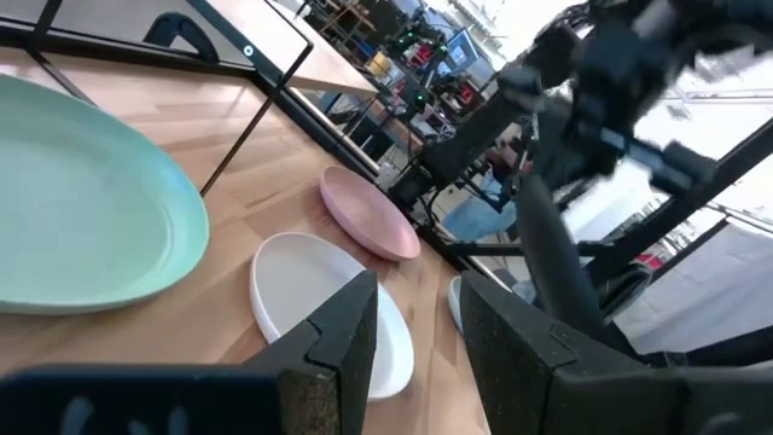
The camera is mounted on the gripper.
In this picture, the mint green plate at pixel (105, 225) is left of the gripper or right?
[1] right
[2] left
2
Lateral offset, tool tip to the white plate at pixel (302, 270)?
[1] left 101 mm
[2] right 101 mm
1
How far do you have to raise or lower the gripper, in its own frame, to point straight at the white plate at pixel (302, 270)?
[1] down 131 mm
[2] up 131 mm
1
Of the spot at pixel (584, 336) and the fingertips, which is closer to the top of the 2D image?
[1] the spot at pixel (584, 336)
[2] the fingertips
2
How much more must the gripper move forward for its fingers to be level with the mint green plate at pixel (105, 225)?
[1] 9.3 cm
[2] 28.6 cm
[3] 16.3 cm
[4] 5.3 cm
3
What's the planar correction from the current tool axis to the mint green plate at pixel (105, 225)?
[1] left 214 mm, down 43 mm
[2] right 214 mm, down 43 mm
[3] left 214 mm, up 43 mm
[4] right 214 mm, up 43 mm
1
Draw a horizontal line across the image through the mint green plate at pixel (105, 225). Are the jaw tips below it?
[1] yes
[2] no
1
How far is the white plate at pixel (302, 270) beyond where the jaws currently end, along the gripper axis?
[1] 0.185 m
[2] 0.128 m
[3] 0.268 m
3
